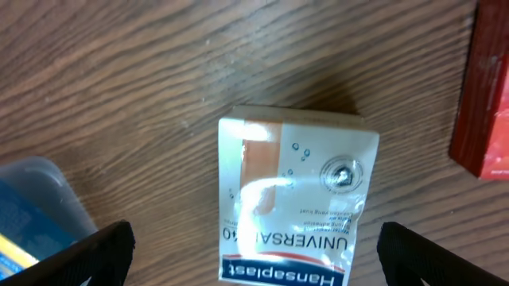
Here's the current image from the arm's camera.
Q: Does the ray from the fingers go within 0.04m of the plaster box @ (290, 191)?
A: Yes
Q: find the forward offset of the plaster box from the fingertips along the gripper's axis
Tell me briefly.
A: I'd say 0.037m.
